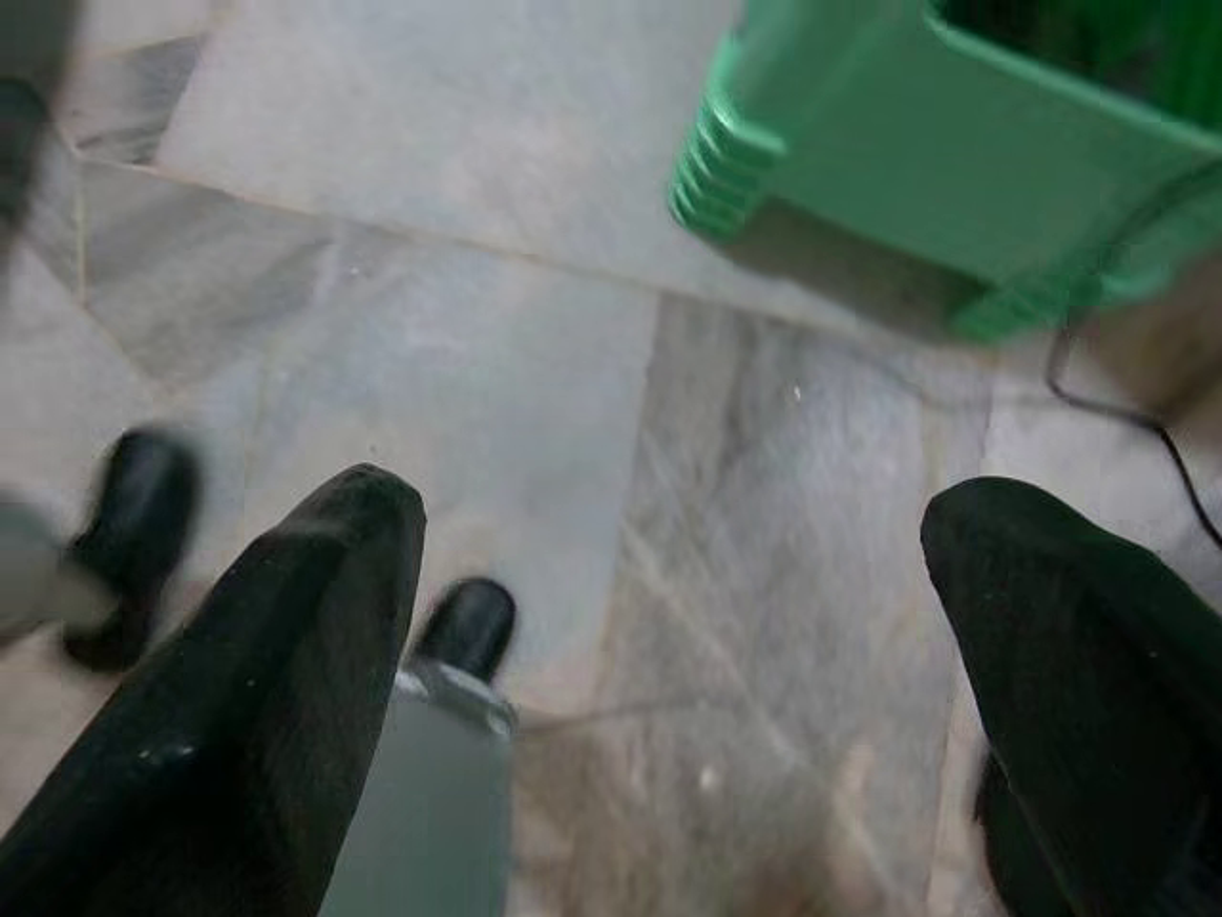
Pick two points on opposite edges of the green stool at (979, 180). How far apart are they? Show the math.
Physical size ≈ 33.0 cm
Edges: (710, 77), (1184, 259)
Size in the image = √((1184 - 710)² + (259 - 77)²) = 508 px
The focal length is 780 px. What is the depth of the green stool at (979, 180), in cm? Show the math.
Distance = focal length × physical size / size in the image = 780 × 33.0 / 508 = 50.7 cm
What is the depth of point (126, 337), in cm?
63.6
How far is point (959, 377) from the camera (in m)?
0.705
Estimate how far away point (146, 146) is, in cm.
64.5
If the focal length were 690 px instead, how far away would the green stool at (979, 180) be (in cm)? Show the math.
Distance = focal length × physical size / size in the image = 690 × 33.0 / 508 = 44.8 cm
